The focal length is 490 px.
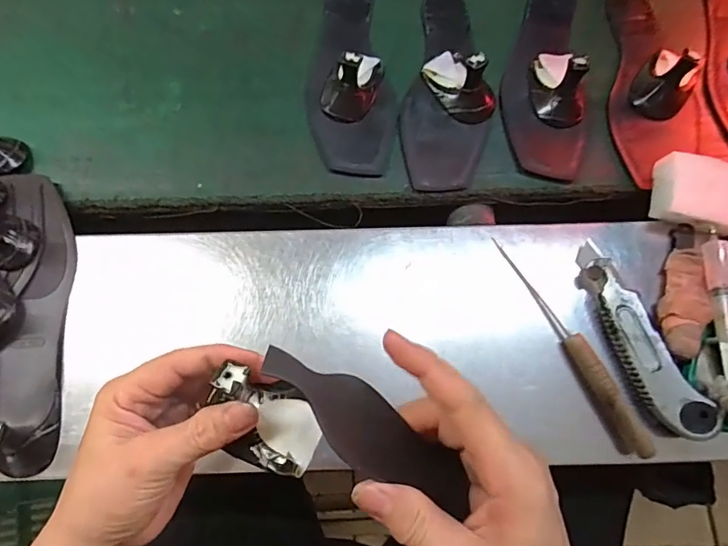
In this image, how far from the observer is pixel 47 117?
458 millimetres

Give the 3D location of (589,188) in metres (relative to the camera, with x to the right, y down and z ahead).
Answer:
(0.207, -0.077, 0.476)

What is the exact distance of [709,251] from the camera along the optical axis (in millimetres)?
430

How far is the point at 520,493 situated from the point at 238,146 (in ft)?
1.245

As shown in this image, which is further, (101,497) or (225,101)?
(225,101)

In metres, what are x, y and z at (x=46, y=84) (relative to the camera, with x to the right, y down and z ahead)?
(-0.311, -0.184, 0.464)

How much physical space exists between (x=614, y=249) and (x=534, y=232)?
70mm

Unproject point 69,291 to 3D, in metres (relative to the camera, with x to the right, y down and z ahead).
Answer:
(-0.245, 0.015, 0.390)

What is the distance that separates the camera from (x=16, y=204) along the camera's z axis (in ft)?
1.325

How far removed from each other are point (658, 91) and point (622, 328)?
25.0cm

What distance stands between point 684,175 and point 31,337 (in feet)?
1.815

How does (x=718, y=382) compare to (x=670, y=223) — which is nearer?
(x=718, y=382)

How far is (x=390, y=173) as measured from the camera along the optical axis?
46.6 cm

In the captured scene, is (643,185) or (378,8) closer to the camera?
(643,185)

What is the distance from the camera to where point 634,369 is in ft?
1.296

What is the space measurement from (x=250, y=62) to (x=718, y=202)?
1.442 feet

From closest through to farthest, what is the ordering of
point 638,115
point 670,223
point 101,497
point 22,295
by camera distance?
point 101,497, point 22,295, point 670,223, point 638,115

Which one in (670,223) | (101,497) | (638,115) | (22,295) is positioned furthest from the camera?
(638,115)

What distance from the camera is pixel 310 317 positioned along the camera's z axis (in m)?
0.399

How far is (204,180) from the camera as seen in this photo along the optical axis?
450mm

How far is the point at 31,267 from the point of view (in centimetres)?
38.6

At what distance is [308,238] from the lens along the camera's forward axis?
42.2 cm

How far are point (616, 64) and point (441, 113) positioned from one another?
0.611 feet
